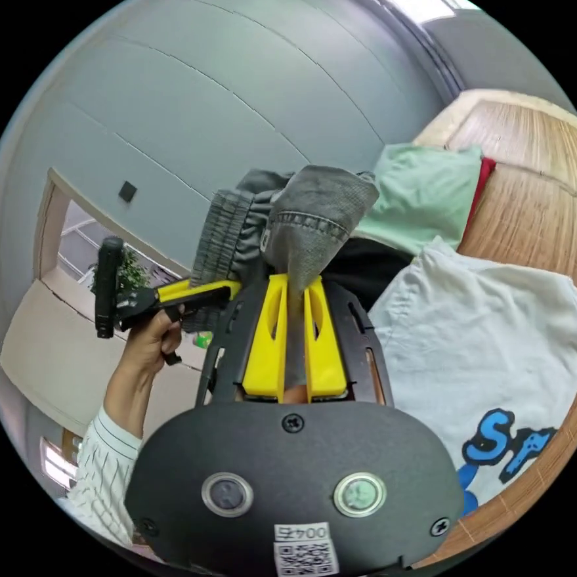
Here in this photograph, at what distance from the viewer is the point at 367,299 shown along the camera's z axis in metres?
0.26

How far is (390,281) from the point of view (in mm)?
249

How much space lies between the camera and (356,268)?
11.53 inches

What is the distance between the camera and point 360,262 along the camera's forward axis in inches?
11.49

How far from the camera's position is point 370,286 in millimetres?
264

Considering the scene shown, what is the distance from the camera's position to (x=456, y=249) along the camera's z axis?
19.6 cm

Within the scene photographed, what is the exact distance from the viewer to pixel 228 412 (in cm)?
4.8

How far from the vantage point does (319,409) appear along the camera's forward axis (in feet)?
0.16

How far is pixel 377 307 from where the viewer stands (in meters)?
0.23

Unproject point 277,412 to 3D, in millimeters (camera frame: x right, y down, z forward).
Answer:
(-4, 37, 48)
